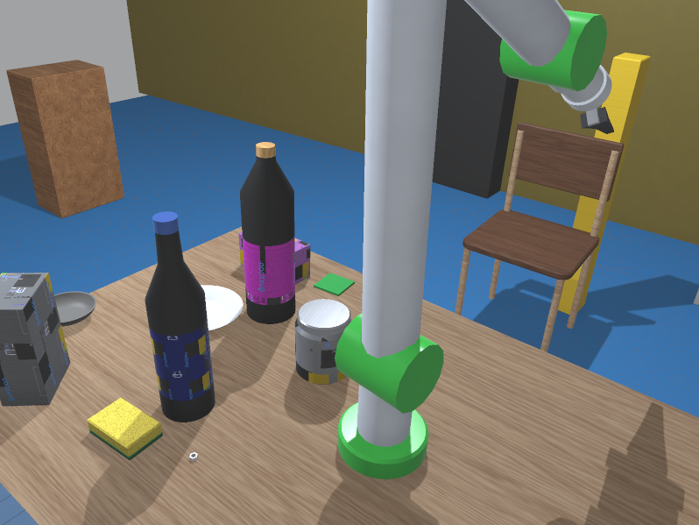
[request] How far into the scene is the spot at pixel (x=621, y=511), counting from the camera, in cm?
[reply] 75.0 centimetres
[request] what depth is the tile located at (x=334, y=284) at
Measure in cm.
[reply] 118.3 centimetres
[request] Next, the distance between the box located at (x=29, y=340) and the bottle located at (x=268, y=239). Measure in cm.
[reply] 37.1 centimetres
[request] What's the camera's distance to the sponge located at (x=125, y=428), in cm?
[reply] 80.9 centimetres
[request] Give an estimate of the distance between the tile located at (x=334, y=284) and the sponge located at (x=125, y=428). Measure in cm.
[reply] 49.3 centimetres
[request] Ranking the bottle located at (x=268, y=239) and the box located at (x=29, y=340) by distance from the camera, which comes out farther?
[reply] the bottle
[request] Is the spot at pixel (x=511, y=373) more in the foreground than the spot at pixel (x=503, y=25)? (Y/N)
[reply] N
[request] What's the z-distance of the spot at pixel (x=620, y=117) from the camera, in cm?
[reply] 235.0 centimetres
